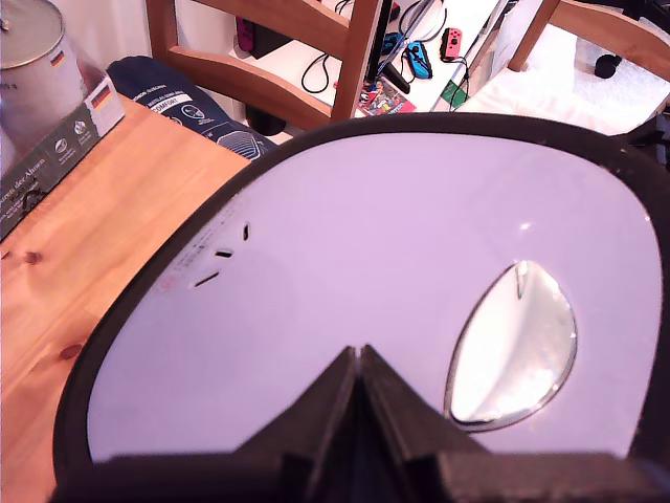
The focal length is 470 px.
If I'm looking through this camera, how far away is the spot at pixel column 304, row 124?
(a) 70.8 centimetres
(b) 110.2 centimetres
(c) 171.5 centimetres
a
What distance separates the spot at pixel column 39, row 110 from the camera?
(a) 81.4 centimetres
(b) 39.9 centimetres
b
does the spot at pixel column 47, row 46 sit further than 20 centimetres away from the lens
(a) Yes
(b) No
a
